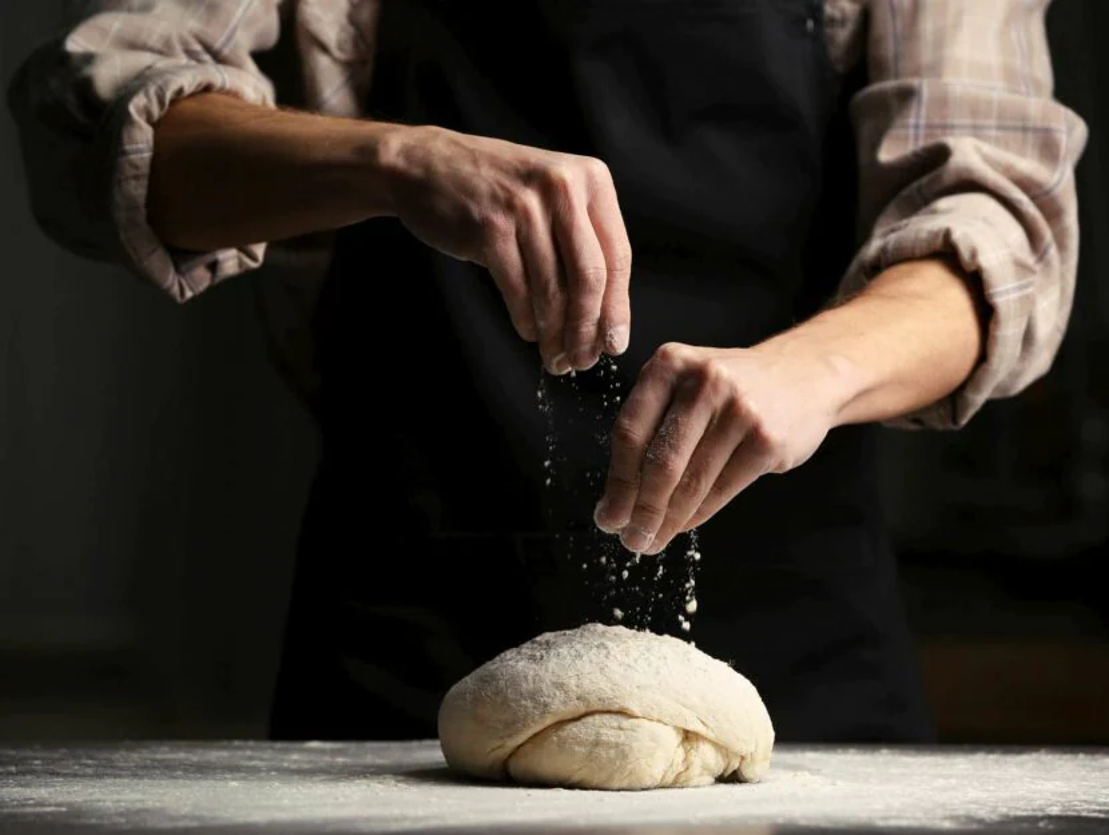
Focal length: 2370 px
<question>length the floured dough at [607, 715] please
Roughly is fine. Write numbers in words.</question>
<answer>eighteen centimetres</answer>
<question>How far away does the floured dough at [607, 715] sit from the point where this was shot? Roughly is fine. Write numbers in words.</question>
<answer>one hundred twenty-seven centimetres</answer>
